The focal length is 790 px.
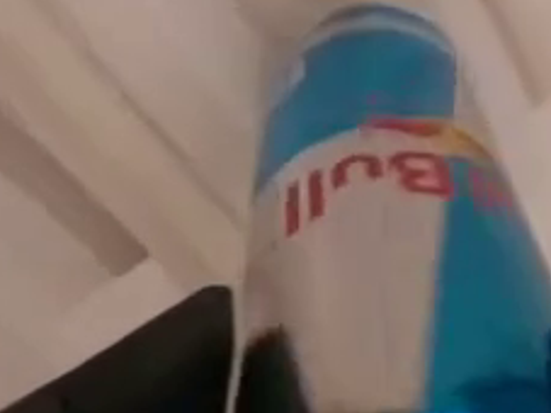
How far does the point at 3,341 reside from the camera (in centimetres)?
24.3

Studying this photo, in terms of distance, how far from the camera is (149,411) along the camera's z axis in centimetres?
7.5

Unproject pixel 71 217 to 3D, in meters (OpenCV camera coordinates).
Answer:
(-0.055, 0.003, 0.221)

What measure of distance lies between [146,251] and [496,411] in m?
0.162

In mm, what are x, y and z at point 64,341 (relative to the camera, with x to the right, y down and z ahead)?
(-62, 40, 244)

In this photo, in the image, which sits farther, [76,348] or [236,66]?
[76,348]

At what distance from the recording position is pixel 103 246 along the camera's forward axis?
22.6 centimetres

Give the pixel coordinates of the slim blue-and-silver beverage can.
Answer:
(394,261)

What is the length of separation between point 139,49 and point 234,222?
0.056 meters

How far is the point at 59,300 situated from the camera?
0.236 m

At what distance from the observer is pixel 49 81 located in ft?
0.656

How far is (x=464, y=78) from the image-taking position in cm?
19.5

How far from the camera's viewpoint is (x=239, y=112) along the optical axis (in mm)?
206

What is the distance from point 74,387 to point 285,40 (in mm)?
135

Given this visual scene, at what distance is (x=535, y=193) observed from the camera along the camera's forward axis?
222 mm

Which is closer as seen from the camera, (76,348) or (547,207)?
(547,207)

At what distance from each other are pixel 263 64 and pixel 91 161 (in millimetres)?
53
